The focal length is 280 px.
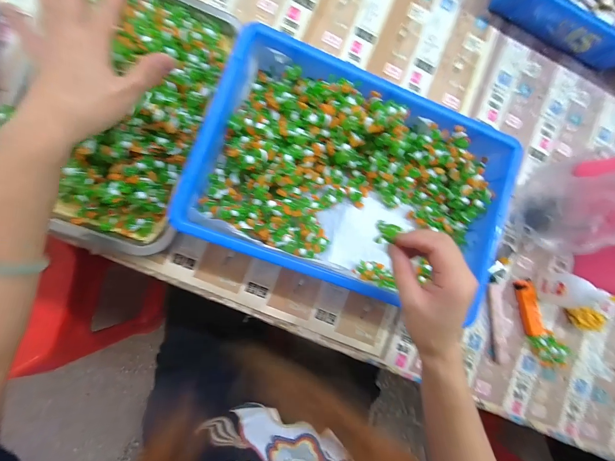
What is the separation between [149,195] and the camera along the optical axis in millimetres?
310

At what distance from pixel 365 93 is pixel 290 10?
167 mm

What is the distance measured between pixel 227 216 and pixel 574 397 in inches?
22.67

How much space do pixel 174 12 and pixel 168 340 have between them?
49.0 cm

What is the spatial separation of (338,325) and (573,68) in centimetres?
51.8

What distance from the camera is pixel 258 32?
0.998ft

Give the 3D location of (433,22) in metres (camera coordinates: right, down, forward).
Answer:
(0.182, -0.300, 0.398)

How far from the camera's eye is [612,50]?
15.61 inches

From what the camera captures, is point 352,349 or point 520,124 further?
point 520,124

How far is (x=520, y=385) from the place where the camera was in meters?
0.40

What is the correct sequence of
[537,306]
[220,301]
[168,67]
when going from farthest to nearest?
[537,306]
[220,301]
[168,67]

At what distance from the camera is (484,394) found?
0.39 m

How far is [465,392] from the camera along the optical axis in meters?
0.26

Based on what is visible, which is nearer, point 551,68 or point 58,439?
point 551,68

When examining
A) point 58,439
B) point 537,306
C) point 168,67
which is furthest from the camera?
point 58,439

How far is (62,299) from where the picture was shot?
52.5 centimetres

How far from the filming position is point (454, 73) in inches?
15.79

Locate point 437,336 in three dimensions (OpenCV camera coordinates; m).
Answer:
(0.112, 0.092, 0.237)

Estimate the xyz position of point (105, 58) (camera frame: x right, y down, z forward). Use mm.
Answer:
(-158, -134, 216)

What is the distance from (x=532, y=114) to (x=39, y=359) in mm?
955

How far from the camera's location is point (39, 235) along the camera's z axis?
229mm

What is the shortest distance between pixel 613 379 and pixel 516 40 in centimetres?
54.2

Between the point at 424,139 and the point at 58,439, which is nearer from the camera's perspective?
the point at 424,139
